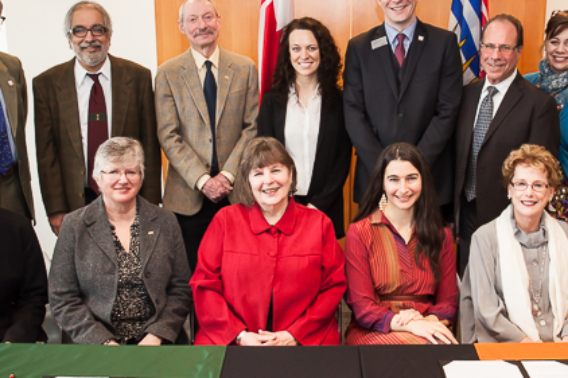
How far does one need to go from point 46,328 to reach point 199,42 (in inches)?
63.8

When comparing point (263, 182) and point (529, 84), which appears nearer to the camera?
point (263, 182)

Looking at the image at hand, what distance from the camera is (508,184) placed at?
2.68 meters

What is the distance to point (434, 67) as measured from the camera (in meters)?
3.33

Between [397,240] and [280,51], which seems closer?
[397,240]

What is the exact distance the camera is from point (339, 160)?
3.54 metres

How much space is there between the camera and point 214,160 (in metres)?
3.53

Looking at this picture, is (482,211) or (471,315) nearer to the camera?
(471,315)

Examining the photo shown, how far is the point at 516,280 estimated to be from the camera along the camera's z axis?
8.24ft

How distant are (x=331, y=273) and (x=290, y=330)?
0.31 metres

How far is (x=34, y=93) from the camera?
11.5 feet

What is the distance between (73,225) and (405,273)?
139 centimetres

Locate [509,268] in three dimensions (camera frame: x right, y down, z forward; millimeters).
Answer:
(904, 317, 2536)

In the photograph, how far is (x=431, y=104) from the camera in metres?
3.35

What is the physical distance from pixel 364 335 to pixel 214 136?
4.54ft

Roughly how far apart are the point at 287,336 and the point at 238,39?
3.24 m

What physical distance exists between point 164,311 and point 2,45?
5.53 metres

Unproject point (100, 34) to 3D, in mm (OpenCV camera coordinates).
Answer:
(-919, -774, 3428)

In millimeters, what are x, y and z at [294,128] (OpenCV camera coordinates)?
(57, -318, 3478)

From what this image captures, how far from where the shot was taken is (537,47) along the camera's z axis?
506 cm

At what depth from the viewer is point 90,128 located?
11.4 ft
